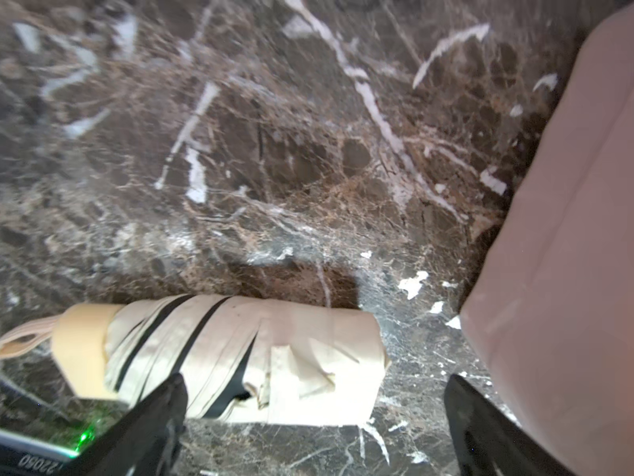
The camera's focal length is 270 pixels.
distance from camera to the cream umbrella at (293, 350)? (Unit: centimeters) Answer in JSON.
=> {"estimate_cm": 11.8}
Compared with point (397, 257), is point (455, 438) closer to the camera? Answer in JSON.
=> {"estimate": true}
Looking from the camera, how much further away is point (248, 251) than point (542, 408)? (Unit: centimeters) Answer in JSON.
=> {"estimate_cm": 4.5}
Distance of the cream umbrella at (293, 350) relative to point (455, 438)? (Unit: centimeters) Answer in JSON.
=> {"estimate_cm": 6.6}
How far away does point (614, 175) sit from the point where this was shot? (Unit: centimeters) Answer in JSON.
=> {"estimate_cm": 10.0}
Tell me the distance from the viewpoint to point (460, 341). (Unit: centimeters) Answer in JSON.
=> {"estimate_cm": 18.0}
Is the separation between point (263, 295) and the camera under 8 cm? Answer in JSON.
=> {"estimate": false}
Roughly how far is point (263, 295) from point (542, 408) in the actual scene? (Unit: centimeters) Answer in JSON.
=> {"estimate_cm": 13.2}
